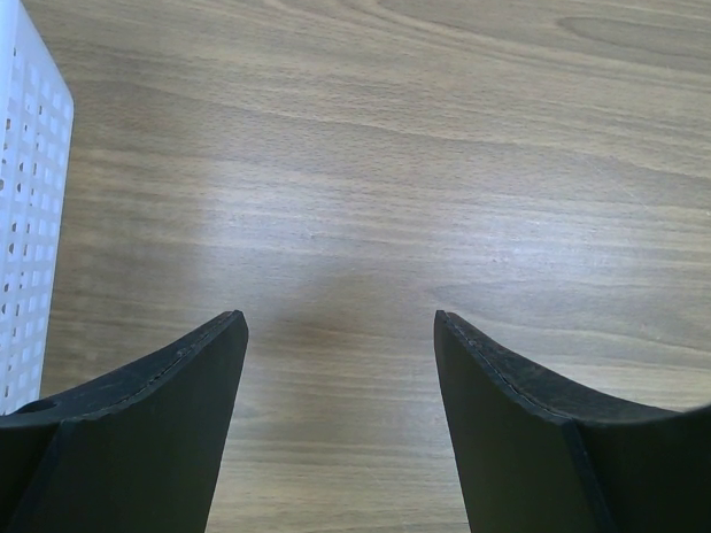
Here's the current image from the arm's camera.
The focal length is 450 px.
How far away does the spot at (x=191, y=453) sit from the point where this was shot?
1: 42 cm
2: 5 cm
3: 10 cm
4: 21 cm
3
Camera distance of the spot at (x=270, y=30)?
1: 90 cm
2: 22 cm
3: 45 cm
2
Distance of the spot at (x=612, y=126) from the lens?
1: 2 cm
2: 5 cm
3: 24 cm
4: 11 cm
3
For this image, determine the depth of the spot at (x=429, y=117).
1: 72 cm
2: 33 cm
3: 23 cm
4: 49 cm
3
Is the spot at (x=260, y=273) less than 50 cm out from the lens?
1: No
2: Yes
2
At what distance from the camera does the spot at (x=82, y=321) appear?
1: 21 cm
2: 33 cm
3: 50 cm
1
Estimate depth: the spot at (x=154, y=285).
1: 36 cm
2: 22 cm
2
